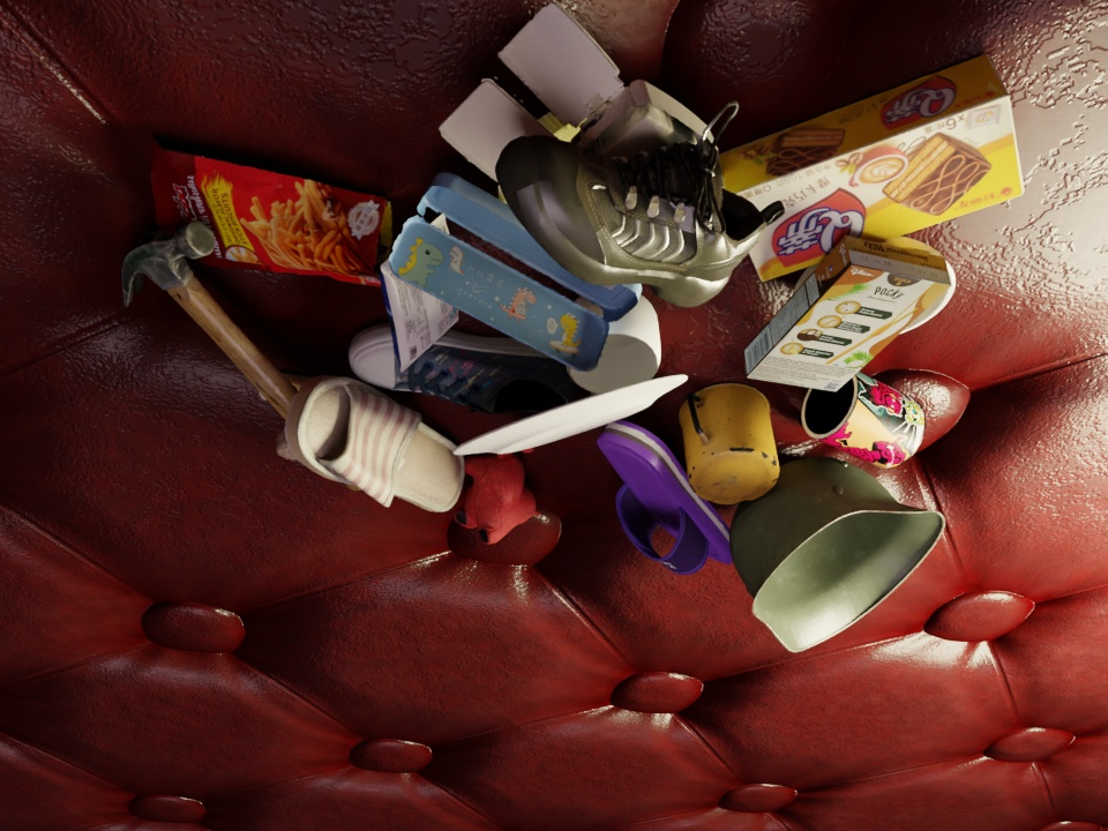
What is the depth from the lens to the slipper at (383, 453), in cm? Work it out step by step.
Edge pixels: (291, 403), (462, 488)
Actual span parallel to the image plane ≈ 19.6 cm
Span in pixels = √((462 − 291)² + (488 − 403)²) = 191 px
Focal length ≈ 1060 px
Distance = focal length × actual span ÷ span in pixels = 1060 × 19.6 ÷ 191 = 108.8 cm
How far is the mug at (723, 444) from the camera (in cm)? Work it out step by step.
Edge pixels: (728, 383), (728, 505)
Actual span parallel to the image plane ≈ 13.1 cm
Span in pixels = 505 − 383 = 122 px
Distance = focal length × actual span ÷ span in pixels = 1060 × 13.1 ÷ 122 = 113.8 cm
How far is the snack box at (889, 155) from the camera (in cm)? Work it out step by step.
Edge pixels: (728, 188), (1007, 93)
Actual span parallel to the image plane ≈ 24.9 cm
Span in pixels = √((1007 − 728)² + (188 − 93)²) = 295 px
Distance = focal length × actual span ÷ span in pixels = 1060 × 24.9 ÷ 295 = 89.5 cm
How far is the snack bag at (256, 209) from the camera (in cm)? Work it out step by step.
Edge pixels: (152, 192), (390, 243)
Actual span parallel to the image plane ≈ 21.5 cm
Span in pixels = √((390 − 152)² + (243 − 192)²) = 243 px
Distance = focal length × actual span ÷ span in pixels = 1060 × 21.5 ÷ 243 = 93.8 cm
